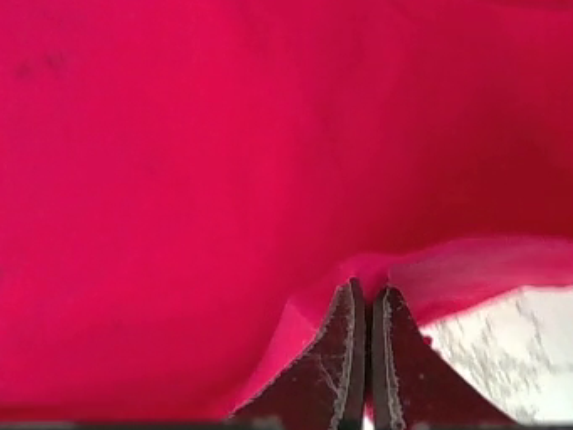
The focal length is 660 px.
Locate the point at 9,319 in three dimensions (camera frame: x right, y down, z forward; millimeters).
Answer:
(-161, 62, 412)

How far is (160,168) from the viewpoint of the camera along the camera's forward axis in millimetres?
337

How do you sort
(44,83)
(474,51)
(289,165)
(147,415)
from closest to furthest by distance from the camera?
(474,51) → (289,165) → (44,83) → (147,415)

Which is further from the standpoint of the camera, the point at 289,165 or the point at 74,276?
the point at 74,276

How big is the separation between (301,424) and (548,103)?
22.3cm

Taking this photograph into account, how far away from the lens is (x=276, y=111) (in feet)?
0.996

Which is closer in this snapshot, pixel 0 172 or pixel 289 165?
pixel 289 165

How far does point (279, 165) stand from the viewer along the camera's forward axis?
0.312 meters

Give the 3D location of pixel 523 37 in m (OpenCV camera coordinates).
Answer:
(0.096, -0.072, 0.254)

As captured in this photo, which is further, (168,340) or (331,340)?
(168,340)

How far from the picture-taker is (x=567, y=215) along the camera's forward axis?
10.70 inches

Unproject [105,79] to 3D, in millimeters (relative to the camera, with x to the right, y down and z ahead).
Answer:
(-86, -65, 330)

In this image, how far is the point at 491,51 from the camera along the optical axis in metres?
0.261

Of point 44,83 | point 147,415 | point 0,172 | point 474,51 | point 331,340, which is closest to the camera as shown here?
point 331,340

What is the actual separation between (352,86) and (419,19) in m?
0.041

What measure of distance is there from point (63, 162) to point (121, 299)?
0.264 feet

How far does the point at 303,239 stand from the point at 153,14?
0.124 m

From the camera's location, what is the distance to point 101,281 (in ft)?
1.235

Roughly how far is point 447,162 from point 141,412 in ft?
0.781

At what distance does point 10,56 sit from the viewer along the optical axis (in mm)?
346

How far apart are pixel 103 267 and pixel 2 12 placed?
5.40 inches

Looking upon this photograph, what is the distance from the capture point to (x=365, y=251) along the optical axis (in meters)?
0.314

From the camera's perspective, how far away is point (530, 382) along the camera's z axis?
0.309 m
